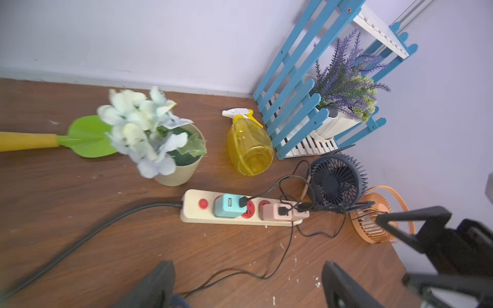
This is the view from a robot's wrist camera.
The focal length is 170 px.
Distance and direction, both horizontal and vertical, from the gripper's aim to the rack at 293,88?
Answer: 11.3 cm right and 5.1 cm up, roughly.
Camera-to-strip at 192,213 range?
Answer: 27.8 cm, roughly.
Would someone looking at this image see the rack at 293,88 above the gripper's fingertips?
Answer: Yes.
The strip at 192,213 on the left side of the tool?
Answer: yes
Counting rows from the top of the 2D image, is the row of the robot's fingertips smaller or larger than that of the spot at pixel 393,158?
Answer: The row number is larger for the robot's fingertips.
